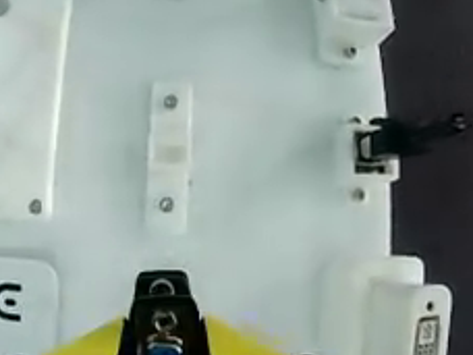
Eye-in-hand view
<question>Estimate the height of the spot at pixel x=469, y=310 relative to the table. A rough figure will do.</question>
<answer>0 in</answer>
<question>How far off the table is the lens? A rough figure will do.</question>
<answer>7 in</answer>
